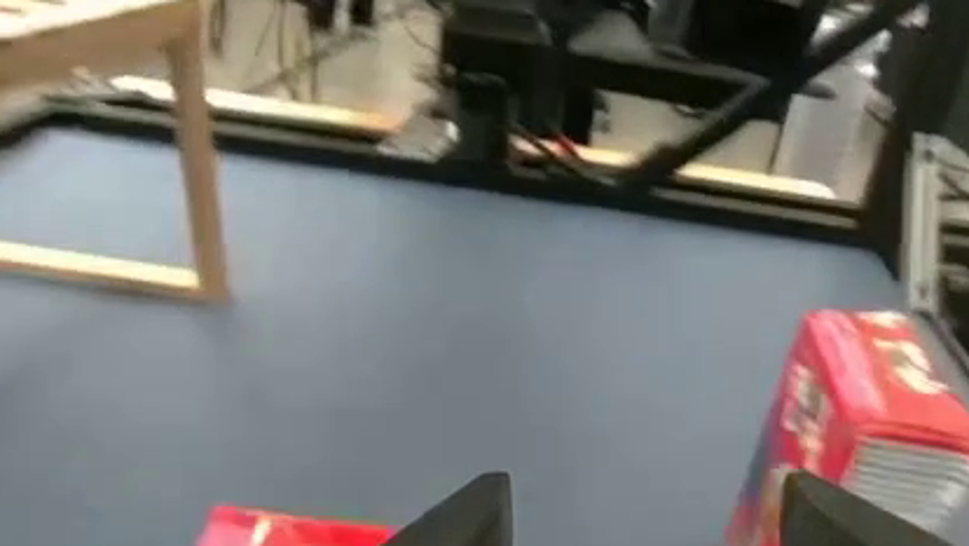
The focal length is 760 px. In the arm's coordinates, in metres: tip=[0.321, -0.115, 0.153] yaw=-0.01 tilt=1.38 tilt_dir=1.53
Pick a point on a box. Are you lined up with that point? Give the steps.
Box: pixel (871, 427)
Where the gripper would land, going straight down: below the image
Gap right in the image ~ 0.080 m
Gap up in the image ~ 0.093 m
Image right, in the arm's axes = (cos(yaw), sin(yaw)) = (cos(-0.01), sin(-0.01)) = (1.000, -0.010)
Image up, in the arm's axes = (-sin(yaw), cos(yaw)) = (0.010, 1.000)
Move = gap right * image right + gap up * image up = 0.080 * (1.000, -0.010) + 0.093 * (0.010, 1.000) = (0.081, 0.092) m
Goal = tip + move = (0.321, -0.115) + (0.081, 0.092) = (0.402, -0.023) m
Length of the move = sqrt(0.081**2 + 0.092**2) = 0.123 m
Lined up (within 0.02 m)? 0.123 >= 0.02, so no
